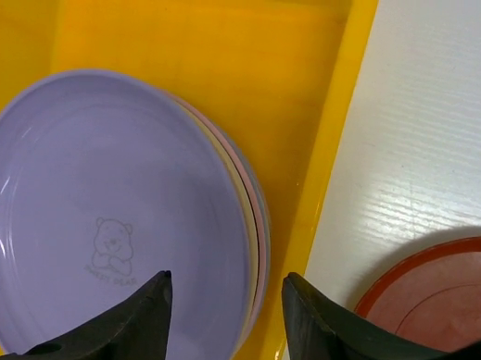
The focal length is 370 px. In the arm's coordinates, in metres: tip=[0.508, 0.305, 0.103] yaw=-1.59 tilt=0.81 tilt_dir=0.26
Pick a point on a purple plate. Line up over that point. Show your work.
Purple plate: pixel (107, 213)
Spot straight below the gripper: (249, 262)
Error right in the picture ≈ -0.096 m
Error up in the picture ≈ 0.023 m
Picture right, in the arm's axes = (cos(yaw), sin(yaw)) = (cos(-1.59), sin(-1.59)) = (-0.019, -1.000)
Picture up, in the arm's axes = (-sin(yaw), cos(yaw)) = (1.000, -0.019)
Move = error right × picture right + error up × picture up = -0.096 × (-0.019, -1.000) + 0.023 × (1.000, -0.019) = (0.025, 0.096) m
Target = tip + move = (0.508, 0.305) + (0.025, 0.096) = (0.533, 0.401) m
Length of the move = √(0.025² + 0.096²) = 0.099 m
Lined up before moving (within 0.02 m)? 0.099 ≥ 0.02, so no
